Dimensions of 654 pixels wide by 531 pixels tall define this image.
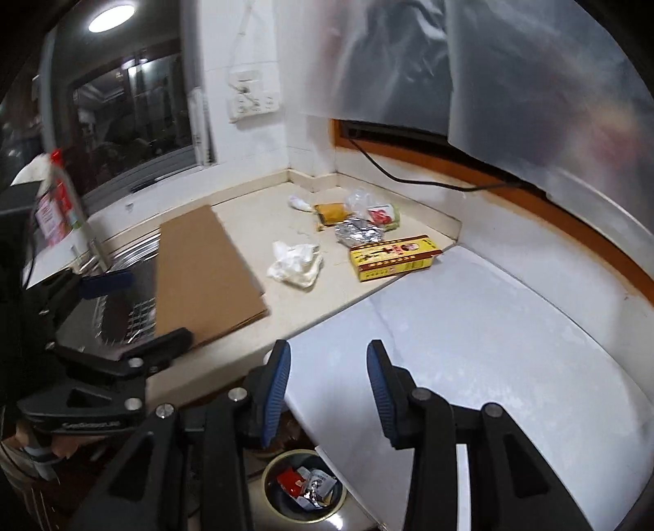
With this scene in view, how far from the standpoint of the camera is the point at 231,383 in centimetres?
28.0

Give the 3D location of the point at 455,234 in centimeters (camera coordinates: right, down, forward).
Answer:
(24.1, -8.7, 42.9)

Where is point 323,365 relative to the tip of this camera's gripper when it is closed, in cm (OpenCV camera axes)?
(-0.6, 5.6, 13.3)

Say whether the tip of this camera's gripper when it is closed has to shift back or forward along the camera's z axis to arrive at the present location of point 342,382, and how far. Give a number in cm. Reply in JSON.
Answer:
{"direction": "forward", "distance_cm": 11.6}

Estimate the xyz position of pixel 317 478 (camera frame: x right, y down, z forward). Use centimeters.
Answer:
(-3.5, 65.2, 63.6)

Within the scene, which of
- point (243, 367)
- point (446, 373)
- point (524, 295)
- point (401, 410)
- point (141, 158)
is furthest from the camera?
point (141, 158)

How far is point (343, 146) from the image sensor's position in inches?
23.47

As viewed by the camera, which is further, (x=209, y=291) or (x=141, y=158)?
(x=141, y=158)

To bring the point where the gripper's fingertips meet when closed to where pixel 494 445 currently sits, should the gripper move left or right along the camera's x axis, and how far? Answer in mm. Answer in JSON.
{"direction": "right", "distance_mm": 45}

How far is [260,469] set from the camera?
591mm

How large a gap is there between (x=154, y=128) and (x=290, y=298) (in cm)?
71.9

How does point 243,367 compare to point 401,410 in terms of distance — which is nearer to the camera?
point 401,410

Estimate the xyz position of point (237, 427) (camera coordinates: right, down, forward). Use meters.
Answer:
(-0.027, 0.044, 0.063)

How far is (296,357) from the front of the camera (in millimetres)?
272

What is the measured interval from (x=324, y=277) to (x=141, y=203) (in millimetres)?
589

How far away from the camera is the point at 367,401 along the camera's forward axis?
0.225 meters

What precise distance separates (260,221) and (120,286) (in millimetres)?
404

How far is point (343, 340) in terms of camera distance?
28.7 centimetres

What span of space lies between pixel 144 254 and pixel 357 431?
0.616 m

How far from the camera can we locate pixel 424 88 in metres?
0.284

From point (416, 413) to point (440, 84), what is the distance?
1.358 feet

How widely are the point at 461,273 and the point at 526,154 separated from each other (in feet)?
0.705

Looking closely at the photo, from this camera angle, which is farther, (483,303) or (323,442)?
(483,303)

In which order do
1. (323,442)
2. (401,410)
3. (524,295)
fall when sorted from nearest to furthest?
1. (401,410)
2. (323,442)
3. (524,295)

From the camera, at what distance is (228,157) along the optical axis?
24.61 inches

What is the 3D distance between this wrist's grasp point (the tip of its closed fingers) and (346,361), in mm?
146

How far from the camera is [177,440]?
0.054 m
